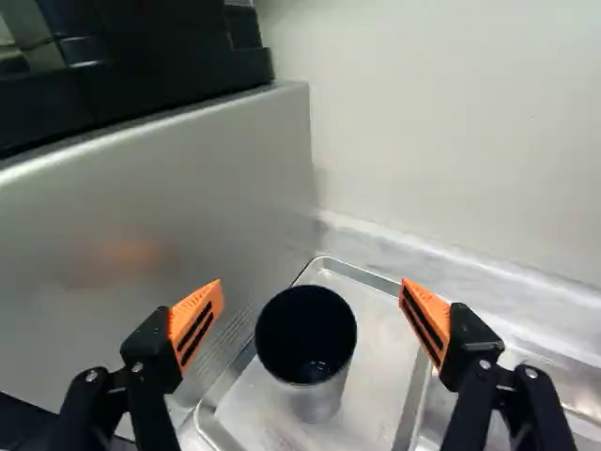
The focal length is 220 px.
What's the range from the camera to the metal tray seen at 380,343?
About 356 mm

Which one is closer up, the spot at 161,434 or the spot at 387,151?
The spot at 161,434

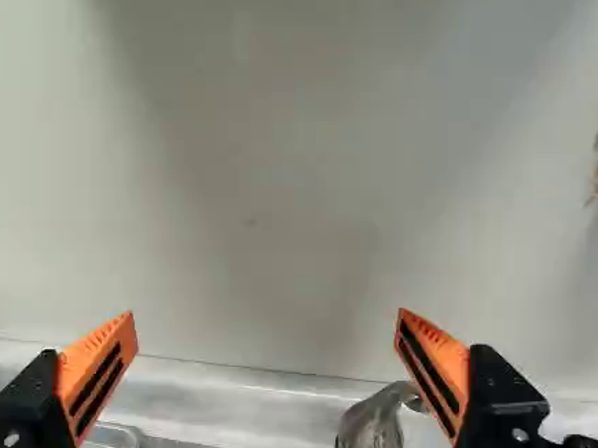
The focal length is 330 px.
What's the range from the camera to the wall seen at 250,147?
About 240 mm

Which one is closer up, the spot at 542,345 or the spot at 293,437?
The spot at 542,345

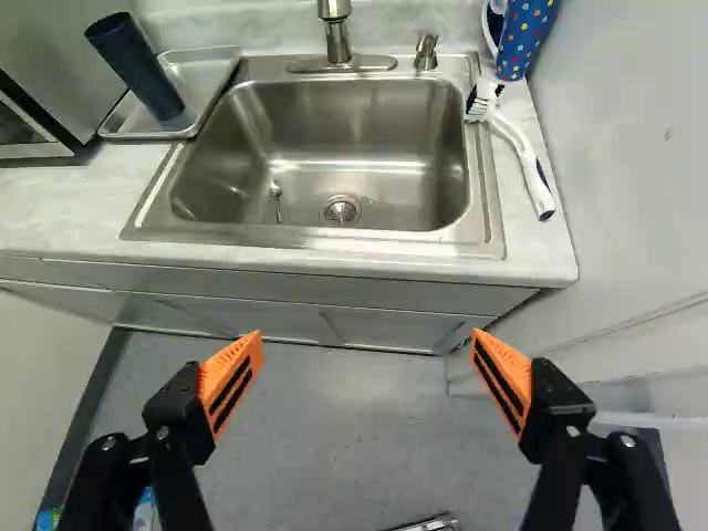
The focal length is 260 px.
What's the range from the camera to the dark blue cup seen at 138,65?
About 485 mm

Which one is closer up, the white brush seen at 514,139 or the faucet seen at 336,34?
The white brush

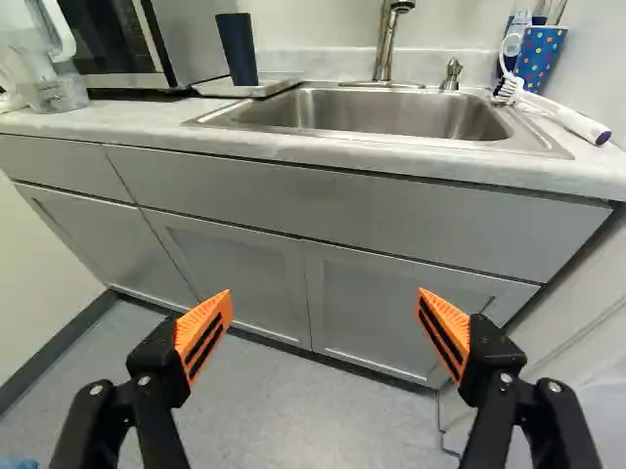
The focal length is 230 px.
What's the range from the camera to the countertop seen at 126,117?
About 518 mm

Which one is closer up, the white brush seen at 561,114 or the grey cabinets seen at 235,278?
The white brush

